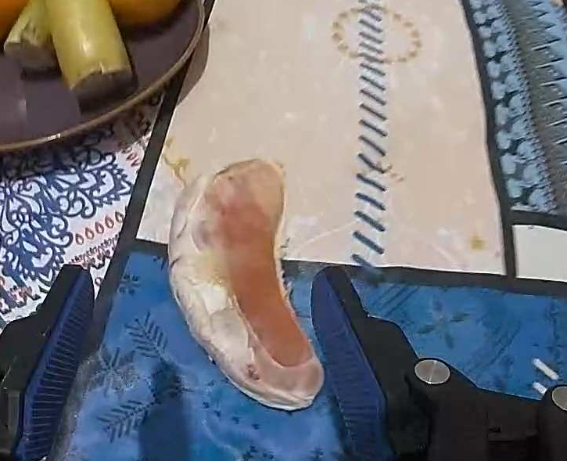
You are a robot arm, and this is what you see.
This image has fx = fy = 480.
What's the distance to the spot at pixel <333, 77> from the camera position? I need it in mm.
In camera coordinates, the spot at pixel <333, 77> has a depth of 246 mm.

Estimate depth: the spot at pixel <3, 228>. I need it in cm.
The spot at pixel <3, 228> has a depth from the camera of 19.8 cm.

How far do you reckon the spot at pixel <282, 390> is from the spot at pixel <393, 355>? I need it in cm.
The vector from the spot at pixel <282, 390> to the spot at pixel <393, 355> has a length of 8.8 cm.

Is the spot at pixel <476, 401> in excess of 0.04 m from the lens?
yes

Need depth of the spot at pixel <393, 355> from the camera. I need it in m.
From where the picture was taken, the spot at pixel <393, 355> is about 0.088 m away.

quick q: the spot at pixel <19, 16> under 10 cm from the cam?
no

